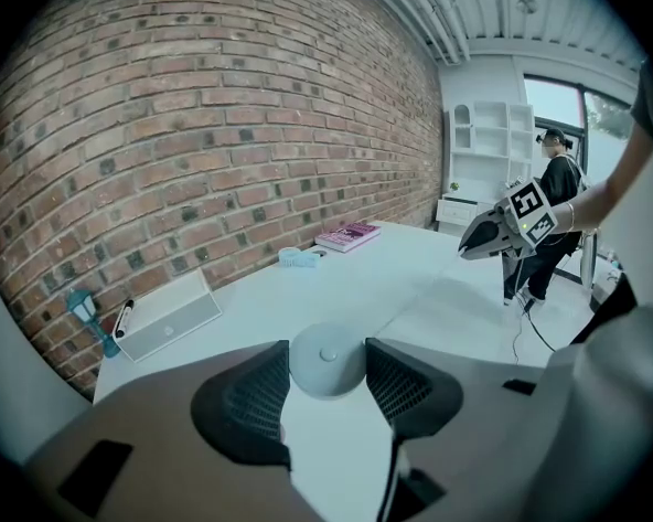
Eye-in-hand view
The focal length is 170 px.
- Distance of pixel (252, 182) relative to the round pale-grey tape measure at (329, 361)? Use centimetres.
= 49.3
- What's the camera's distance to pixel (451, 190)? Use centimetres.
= 181.4
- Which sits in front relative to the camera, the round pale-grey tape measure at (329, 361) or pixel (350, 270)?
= round pale-grey tape measure at (329, 361)
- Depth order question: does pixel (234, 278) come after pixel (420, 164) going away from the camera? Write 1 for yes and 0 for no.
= 0
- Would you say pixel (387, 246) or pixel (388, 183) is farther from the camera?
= pixel (388, 183)
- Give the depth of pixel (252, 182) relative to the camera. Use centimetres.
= 42.9
